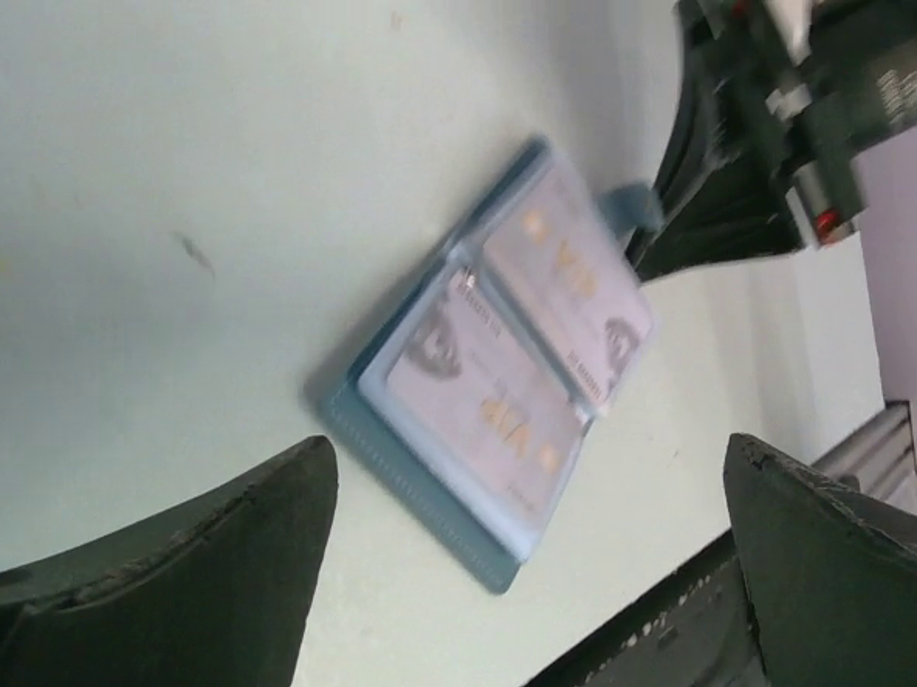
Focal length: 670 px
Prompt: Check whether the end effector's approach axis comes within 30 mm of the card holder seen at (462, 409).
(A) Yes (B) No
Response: (B)

